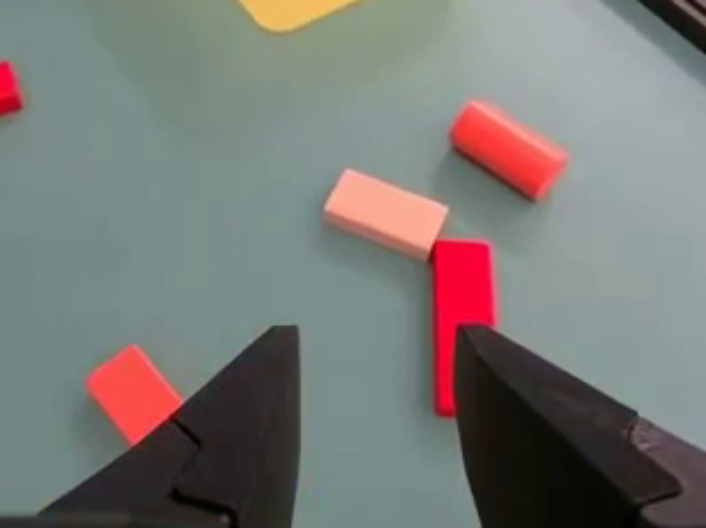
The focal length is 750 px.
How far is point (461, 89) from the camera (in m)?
0.46
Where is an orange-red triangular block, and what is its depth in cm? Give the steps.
Pixel: (137, 399)
Edge pixels: (108, 412), (158, 373)
Apparent size = sqrt((158 - 108)**2 + (412 - 373)**2) = 63 px
Real size ~ 2.8 cm
Depth = focal length * real size / apparent size = 750 * 2.8 / 63 = 33.3 cm
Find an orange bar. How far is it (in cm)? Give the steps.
Pixel: (493, 137)
Edge pixels: (459, 116), (554, 179)
Apparent size = sqrt((554 - 459)**2 + (179 - 116)**2) = 114 px
Real size ~ 6.3 cm
Depth = focal length * real size / apparent size = 750 * 6.3 / 114 = 41.4 cm
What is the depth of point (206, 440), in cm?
7.0
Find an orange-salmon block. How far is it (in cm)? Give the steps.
Pixel: (370, 208)
Edge pixels: (332, 193), (436, 234)
Apparent size = sqrt((436 - 332)**2 + (234 - 193)**2) = 112 px
Real size ~ 5.9 cm
Depth = focal length * real size / apparent size = 750 * 5.9 / 112 = 39.5 cm
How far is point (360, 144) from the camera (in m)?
0.44
